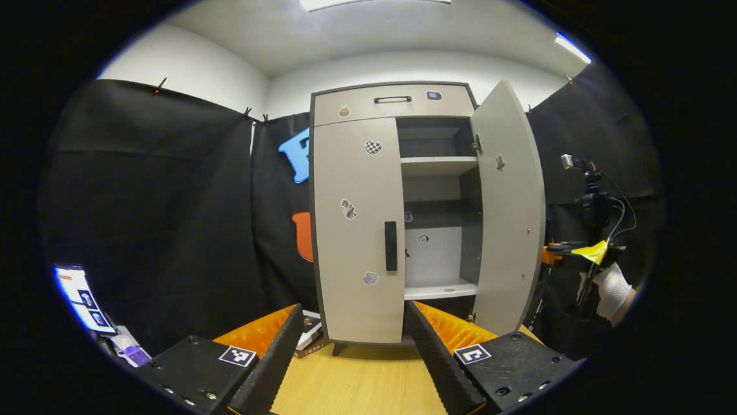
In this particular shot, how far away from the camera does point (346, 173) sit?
0.552m

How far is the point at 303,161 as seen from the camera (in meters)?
1.069

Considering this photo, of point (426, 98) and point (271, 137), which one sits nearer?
point (426, 98)

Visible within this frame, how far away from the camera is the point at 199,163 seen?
2.418 feet

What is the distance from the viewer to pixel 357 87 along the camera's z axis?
56.6 cm

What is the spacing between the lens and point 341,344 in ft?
2.124

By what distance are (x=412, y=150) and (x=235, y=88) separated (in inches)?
59.83

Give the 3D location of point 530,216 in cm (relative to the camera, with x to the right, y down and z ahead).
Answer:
(29.6, 1.4, 28.8)

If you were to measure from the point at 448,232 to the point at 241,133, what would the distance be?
124.9 cm

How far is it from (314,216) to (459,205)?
552 mm

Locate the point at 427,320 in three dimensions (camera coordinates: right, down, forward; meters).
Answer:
(0.041, 0.084, 0.114)

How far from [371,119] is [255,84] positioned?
5.252ft

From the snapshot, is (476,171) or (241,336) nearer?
(241,336)

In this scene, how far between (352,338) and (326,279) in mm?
257

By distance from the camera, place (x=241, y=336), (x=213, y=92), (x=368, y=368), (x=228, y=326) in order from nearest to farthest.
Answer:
1. (x=241, y=336)
2. (x=368, y=368)
3. (x=228, y=326)
4. (x=213, y=92)

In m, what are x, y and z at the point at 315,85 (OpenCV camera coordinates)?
(-0.423, -1.174, 1.396)

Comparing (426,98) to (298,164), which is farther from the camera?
(298,164)

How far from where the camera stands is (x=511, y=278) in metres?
0.339

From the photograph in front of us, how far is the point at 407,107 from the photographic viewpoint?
1.759 feet

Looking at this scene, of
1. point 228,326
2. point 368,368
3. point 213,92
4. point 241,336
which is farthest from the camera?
point 213,92

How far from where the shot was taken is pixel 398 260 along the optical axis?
0.525m

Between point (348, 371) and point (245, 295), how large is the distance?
29.70 inches

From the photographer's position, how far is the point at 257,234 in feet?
3.464
